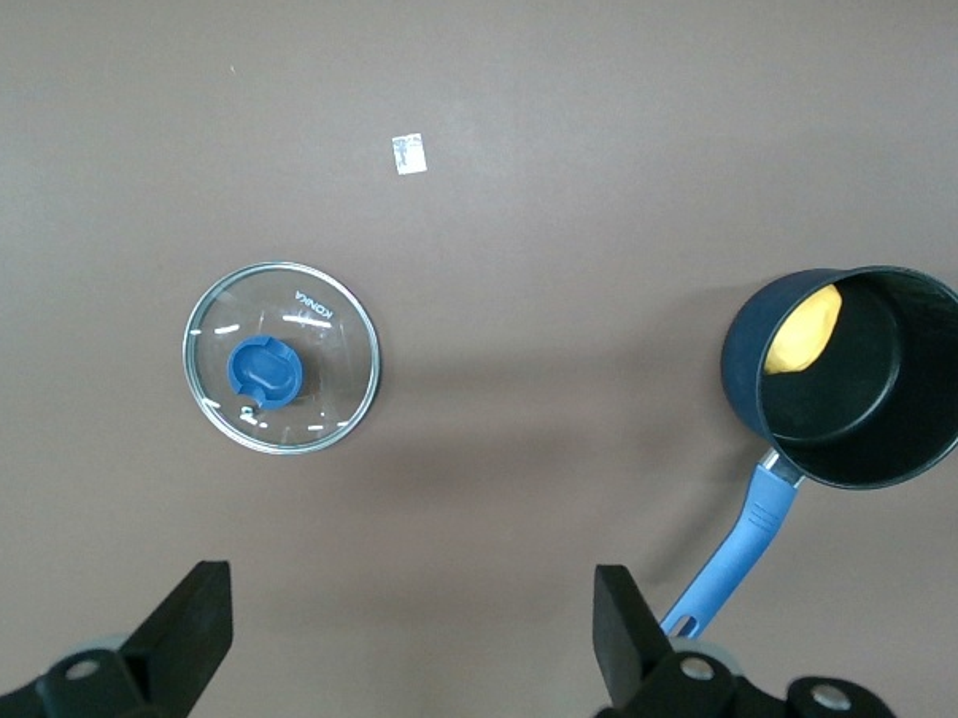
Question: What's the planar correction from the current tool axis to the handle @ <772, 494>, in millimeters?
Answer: 256 mm to the right, 81 mm down

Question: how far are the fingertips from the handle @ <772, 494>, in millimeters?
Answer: approx. 404 mm

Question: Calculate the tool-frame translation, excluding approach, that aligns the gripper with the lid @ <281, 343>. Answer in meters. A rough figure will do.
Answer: 0.13 m to the left, 0.03 m up

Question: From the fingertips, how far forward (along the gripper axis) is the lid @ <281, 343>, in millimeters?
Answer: approx. 329 mm

